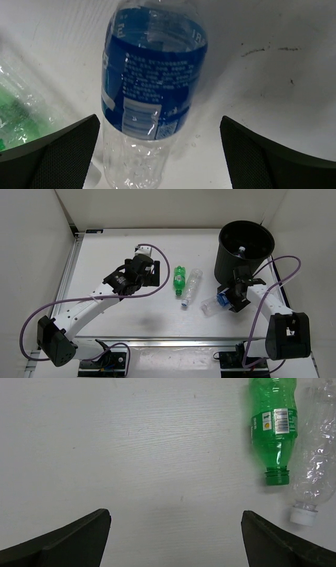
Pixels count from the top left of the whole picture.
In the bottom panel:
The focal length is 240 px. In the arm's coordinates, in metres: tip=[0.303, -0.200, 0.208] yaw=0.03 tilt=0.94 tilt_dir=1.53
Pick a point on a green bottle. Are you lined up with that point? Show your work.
Green bottle: at (272, 425)
Spot straight below the gripper: (168, 507)
Error right in the picture ≈ 0.128 m
Error up in the picture ≈ 0.102 m
Picture right, in the arm's axes = (cos(yaw), sin(yaw)) = (cos(0.03), sin(0.03)) = (1.000, 0.030)
Picture up, in the arm's axes = (-sin(yaw), cos(yaw)) = (-0.030, 1.000)
Move = error right · picture right + error up · picture up = 0.128 · (1.000, 0.030) + 0.102 · (-0.030, 1.000) = (0.125, 0.106) m
Target = tip + move = (0.303, -0.200) + (0.125, 0.106) = (0.428, -0.094) m
Length of the move = √(0.125² + 0.106²) = 0.164 m
Lined up (within 0.02 m)? 0.164 ≥ 0.02, so no
